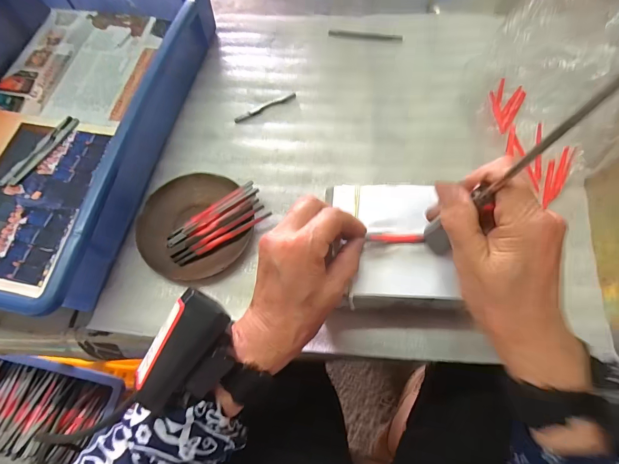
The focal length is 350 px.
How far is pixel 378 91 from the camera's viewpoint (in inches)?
16.86

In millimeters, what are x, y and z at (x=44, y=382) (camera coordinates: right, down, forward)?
(-405, 229, 537)

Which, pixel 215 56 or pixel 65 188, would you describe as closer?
pixel 65 188

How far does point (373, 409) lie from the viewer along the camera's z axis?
0.790m

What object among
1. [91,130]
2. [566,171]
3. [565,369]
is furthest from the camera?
[91,130]

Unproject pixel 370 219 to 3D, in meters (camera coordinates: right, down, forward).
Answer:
(0.051, -0.011, 0.298)

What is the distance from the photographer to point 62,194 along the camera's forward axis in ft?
1.276

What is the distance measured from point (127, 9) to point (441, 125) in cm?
45.5

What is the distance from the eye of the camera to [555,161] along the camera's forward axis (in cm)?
37.2

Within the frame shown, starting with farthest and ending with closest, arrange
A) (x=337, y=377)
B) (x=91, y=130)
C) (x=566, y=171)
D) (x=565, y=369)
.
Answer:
(x=337, y=377), (x=91, y=130), (x=566, y=171), (x=565, y=369)

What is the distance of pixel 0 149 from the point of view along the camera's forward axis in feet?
1.354

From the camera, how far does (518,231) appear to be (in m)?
0.197

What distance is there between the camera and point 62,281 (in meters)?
0.277

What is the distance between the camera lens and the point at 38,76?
46.3cm

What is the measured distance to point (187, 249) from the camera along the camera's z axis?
1.135 feet

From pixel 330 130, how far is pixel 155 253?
233 millimetres

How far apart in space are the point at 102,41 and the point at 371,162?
1.337 feet

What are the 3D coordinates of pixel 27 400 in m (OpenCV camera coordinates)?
(-0.415, 0.248, 0.518)

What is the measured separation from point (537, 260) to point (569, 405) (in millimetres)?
82

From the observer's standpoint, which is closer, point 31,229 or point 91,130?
point 31,229

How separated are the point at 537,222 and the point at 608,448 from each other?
4.98 inches

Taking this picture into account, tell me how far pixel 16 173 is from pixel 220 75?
26.1 centimetres

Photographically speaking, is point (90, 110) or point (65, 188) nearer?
point (65, 188)
